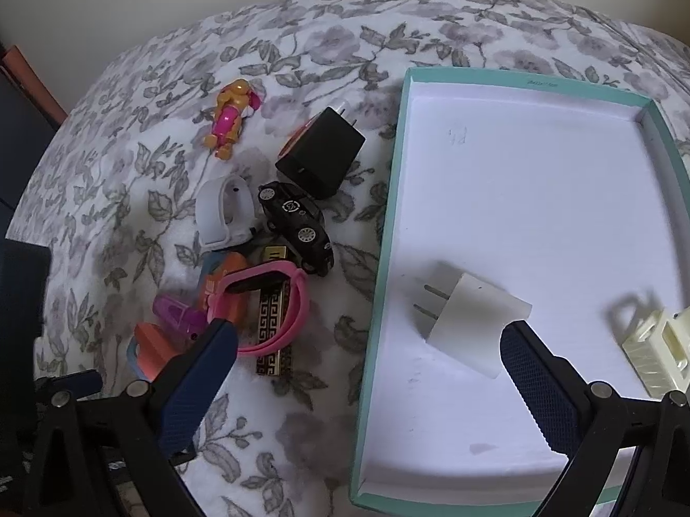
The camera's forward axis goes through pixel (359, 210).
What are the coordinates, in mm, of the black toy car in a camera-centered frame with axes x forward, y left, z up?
(189, 44, 8)

